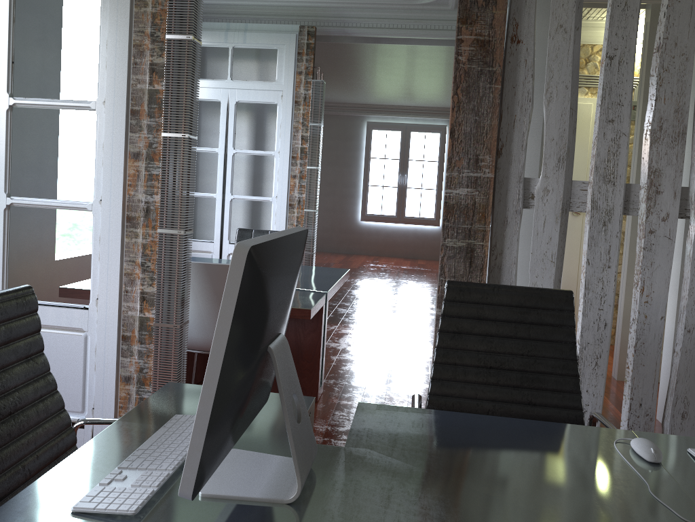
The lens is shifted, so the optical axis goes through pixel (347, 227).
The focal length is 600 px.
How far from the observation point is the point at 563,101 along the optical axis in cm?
225

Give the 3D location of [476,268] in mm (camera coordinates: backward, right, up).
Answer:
(-2281, 488, -157)

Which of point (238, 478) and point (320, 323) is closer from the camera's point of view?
point (238, 478)

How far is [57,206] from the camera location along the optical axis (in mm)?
2606

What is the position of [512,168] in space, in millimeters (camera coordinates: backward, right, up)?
(-2282, 628, 222)

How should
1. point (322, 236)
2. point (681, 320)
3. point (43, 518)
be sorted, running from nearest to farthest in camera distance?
point (43, 518), point (681, 320), point (322, 236)

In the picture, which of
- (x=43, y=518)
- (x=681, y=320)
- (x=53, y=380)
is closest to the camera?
(x=43, y=518)

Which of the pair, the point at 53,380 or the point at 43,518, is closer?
the point at 43,518

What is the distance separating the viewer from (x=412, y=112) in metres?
11.9

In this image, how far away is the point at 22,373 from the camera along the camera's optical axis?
1419 mm

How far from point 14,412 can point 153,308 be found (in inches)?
46.7

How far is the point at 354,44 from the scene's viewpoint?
277 inches

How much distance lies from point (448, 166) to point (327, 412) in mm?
1881

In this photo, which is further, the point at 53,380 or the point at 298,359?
the point at 298,359

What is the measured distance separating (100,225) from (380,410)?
1.60 m

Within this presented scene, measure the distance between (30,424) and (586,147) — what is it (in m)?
5.25

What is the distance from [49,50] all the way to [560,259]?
2.29 metres

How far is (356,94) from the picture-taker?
10709 millimetres

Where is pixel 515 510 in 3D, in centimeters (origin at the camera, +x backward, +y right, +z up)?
(-112, 31, -53)

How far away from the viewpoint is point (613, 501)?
1177 millimetres

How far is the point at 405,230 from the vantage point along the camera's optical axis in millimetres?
12069

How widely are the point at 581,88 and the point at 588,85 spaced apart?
2.4 inches

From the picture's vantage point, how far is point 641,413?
2275mm
